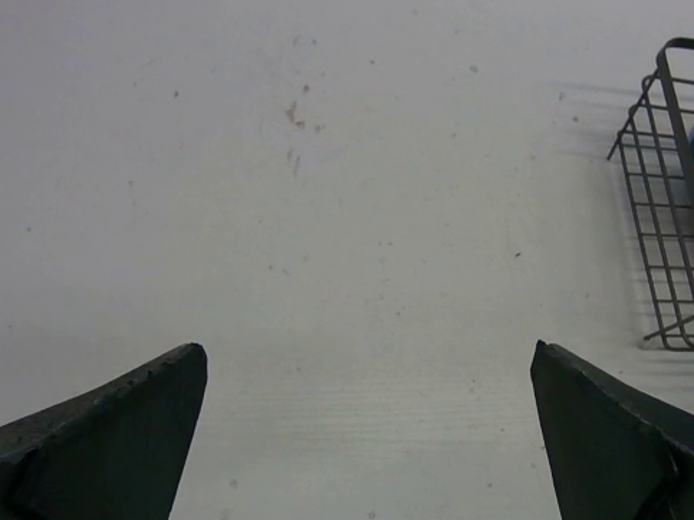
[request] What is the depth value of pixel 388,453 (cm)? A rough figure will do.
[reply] It's roughly 38 cm from the lens.
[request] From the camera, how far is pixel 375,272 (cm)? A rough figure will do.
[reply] The camera is 43 cm from pixel 375,272.
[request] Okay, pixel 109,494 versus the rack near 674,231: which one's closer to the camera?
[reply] Pixel 109,494 is closer.
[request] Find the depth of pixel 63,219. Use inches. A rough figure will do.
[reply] Its depth is about 17 in.
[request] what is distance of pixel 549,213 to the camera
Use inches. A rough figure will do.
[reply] I'd say 19 in.
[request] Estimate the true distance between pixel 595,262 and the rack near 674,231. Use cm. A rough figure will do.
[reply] Close to 9 cm.
